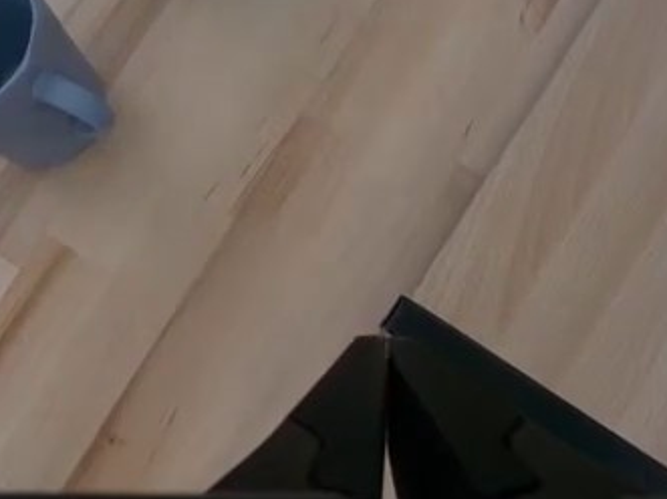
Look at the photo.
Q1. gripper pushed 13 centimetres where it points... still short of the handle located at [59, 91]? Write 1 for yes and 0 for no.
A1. 1

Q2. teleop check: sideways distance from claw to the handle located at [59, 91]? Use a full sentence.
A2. The arm's lateral step to align the jaws with the handle located at [59, 91] is 136 millimetres left.

